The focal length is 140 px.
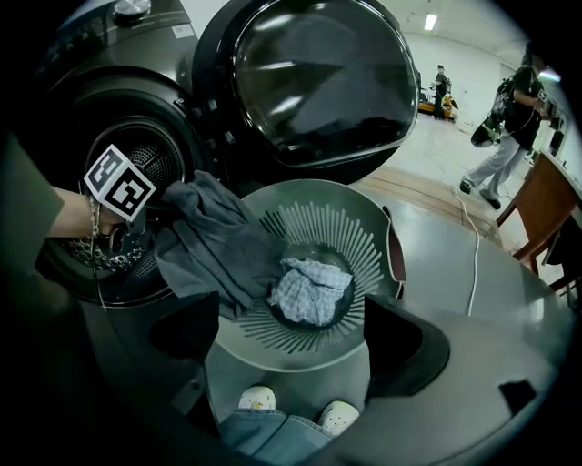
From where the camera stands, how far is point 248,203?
320 millimetres

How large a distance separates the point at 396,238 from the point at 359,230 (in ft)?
0.29

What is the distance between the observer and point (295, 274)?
16.16 inches

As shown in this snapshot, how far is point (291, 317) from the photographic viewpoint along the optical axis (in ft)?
1.16

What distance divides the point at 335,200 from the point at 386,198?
0.49 m

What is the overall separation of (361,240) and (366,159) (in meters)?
0.21

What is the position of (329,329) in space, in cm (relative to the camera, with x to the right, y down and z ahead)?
(10.2, 25.7, 30.2)

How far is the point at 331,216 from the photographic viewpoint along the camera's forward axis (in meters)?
0.33

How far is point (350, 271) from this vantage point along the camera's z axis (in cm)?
39.7

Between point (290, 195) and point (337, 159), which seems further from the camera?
point (290, 195)

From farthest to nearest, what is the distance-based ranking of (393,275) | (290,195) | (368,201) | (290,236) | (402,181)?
1. (402,181)
2. (290,236)
3. (290,195)
4. (368,201)
5. (393,275)

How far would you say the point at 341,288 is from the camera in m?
0.36

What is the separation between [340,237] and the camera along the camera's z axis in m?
0.36

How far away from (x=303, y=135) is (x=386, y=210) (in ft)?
0.59

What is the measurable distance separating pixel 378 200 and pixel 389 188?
0.27 meters

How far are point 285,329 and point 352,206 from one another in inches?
14.51

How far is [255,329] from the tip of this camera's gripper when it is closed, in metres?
0.22

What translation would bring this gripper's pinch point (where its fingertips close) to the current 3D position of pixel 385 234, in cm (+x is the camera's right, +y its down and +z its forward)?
(15.8, -4.7, 8.7)

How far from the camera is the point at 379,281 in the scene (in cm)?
19.9

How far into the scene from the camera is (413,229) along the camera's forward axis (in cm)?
44.4

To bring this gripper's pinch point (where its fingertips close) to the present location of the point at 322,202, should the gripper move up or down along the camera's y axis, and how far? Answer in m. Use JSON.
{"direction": "up", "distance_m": 0.118}

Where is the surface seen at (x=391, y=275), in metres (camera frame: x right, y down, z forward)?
(0.145, 0.064, 0.165)

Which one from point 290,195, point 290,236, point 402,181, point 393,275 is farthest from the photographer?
point 402,181

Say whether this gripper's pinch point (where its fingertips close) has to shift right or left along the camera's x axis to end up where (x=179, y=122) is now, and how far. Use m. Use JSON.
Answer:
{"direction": "left", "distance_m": 0.201}

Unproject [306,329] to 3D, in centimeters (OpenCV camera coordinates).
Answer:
(4.7, 29.1, 35.3)

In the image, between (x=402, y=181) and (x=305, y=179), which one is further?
(x=402, y=181)

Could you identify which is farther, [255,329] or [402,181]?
[402,181]
